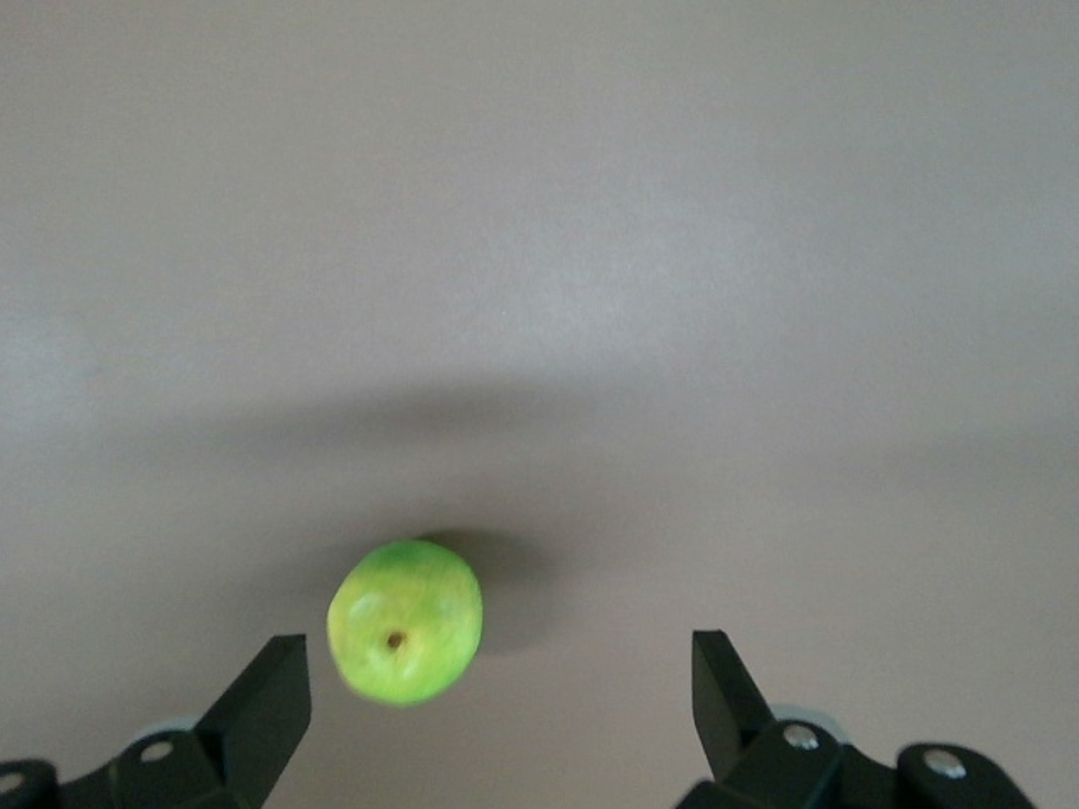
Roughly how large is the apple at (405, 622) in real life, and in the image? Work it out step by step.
Real size ≈ 8.3 cm
Edges: (405, 540), (405, 705)
Size in the image = 705 - 540 = 165 px
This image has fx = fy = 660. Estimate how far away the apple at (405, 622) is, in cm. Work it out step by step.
Depth = focal length * real size / size in the image = 660 * 8.3 / 165 = 33.2 cm
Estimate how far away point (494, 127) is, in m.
0.36
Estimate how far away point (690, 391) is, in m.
0.38
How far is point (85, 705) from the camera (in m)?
0.39
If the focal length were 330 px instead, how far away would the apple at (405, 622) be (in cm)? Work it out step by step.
Depth = focal length * real size / size in the image = 330 * 8.3 / 165 = 16.6 cm
